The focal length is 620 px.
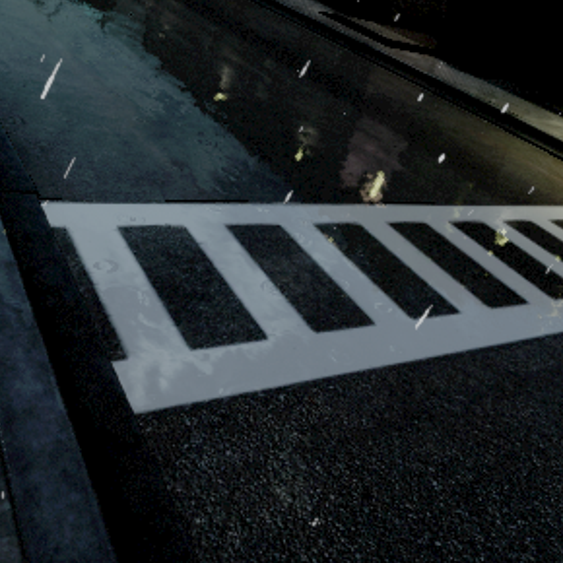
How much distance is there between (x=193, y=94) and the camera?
10.2m

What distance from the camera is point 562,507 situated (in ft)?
12.7

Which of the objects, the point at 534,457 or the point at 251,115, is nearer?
the point at 534,457

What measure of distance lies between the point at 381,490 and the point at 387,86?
12.8 metres

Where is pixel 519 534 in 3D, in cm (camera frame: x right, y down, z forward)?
(145, 154, 360)

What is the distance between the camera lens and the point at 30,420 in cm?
330

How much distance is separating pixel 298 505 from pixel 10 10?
459 inches

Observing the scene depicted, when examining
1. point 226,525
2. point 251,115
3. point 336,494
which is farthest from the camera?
point 251,115

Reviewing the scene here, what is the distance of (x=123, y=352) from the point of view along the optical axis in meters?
4.36

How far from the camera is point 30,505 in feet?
9.45

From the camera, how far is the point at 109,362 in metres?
4.15

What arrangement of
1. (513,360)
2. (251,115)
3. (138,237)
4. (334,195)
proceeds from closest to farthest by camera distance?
(513,360), (138,237), (334,195), (251,115)

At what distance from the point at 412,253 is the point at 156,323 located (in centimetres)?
322

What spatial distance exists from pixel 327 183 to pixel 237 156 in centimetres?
120

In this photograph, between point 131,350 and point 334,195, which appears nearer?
point 131,350

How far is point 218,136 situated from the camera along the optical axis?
341 inches

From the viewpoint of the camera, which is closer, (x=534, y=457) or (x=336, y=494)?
(x=336, y=494)

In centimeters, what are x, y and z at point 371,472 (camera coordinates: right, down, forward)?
(58, 119, 382)

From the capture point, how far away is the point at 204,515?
3.34 meters

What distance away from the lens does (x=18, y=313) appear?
4028 millimetres

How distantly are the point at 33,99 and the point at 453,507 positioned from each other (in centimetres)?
712

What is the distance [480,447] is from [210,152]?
17.3 ft

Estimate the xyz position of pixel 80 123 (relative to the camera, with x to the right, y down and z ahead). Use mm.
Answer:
(-2374, -1911, 7899)
